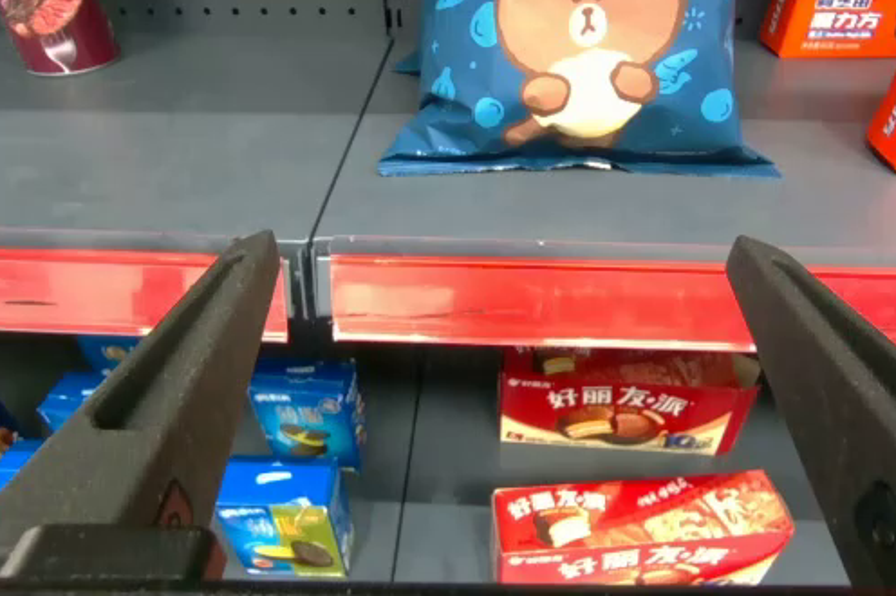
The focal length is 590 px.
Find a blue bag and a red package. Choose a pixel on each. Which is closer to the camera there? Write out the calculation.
Blue bag: at (578, 33), depth ≈ 27.9 cm
Red package: at (698, 530), depth ≈ 46.5 cm
Comparison: 27.9 < 46.5
Closer to the camera: blue bag
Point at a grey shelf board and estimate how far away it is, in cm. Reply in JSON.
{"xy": [465, 466], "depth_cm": 62.0}
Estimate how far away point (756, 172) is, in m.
0.302
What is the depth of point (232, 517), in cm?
47.3
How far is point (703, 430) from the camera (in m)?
0.612
